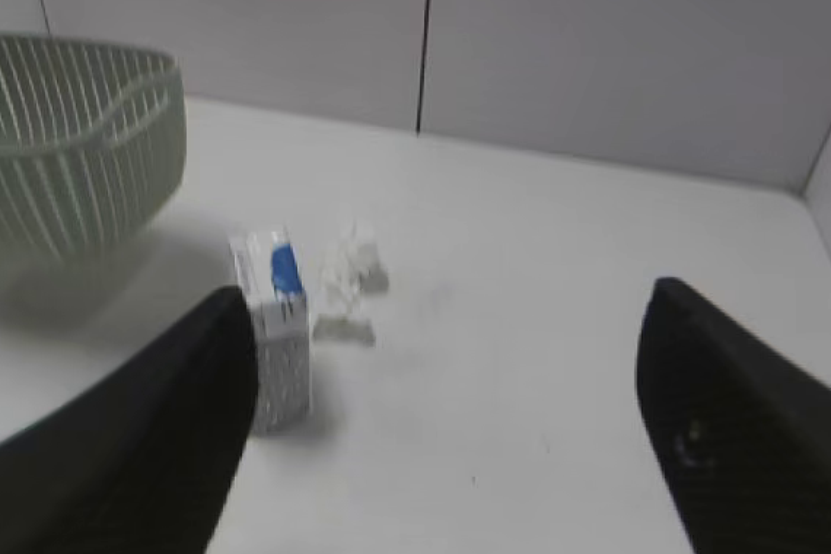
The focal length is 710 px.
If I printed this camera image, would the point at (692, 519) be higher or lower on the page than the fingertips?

In the camera image, the point at (692, 519) appears lower than the fingertips.

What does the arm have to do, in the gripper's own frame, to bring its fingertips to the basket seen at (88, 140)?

Move the gripper 0.206 m to the left, 0.072 m down and 0.301 m forward.

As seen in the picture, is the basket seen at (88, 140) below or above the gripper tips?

The basket seen at (88, 140) appears above the gripper tips in the picture.

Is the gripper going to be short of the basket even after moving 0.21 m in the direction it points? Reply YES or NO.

YES.

